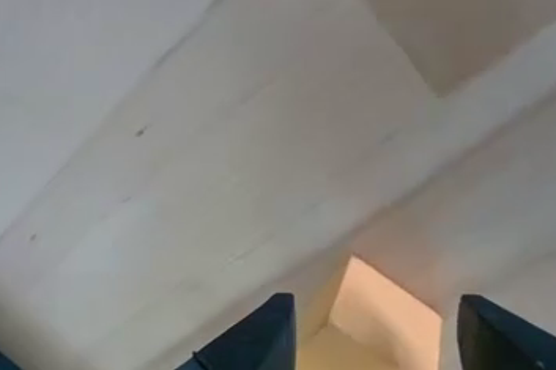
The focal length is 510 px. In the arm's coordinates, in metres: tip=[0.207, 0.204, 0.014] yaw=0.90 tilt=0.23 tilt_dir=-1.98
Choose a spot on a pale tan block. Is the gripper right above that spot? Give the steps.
Pale tan block: pixel (364, 358)
Where the gripper would land: (388, 281)
Offset right in the image ≈ -0.002 m
Offset up in the image ≈ -0.008 m
Image right, in the arm's axes = (cos(yaw), sin(yaw)) = (cos(0.90), sin(0.90)) = (0.622, 0.783)
Image up, in the arm's axes = (-sin(yaw), cos(yaw)) = (-0.783, 0.622)
Move = offset right × image right + offset up × image up = -0.002 × (0.622, 0.783) + (-0.008) × (-0.783, 0.622) = (0.005, -0.007) m
New position = tip + move = (0.207, 0.204) + (0.005, -0.007) = (0.212, 0.197) m
Length of the move = √(0.005² + (-0.007)²) = 0.009 m
Lined up (within 0.02 m)? 0.009 < 0.02, so yes
